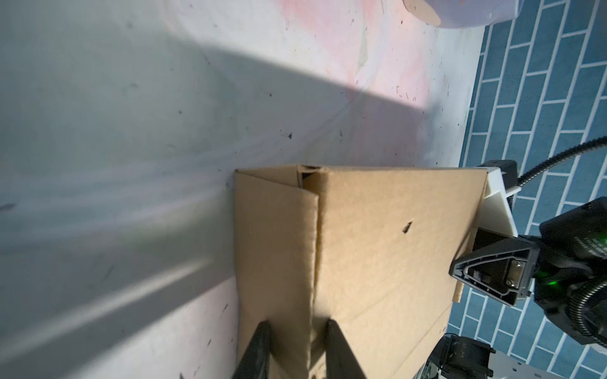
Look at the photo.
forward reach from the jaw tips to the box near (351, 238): 1.0 cm
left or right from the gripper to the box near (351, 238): right
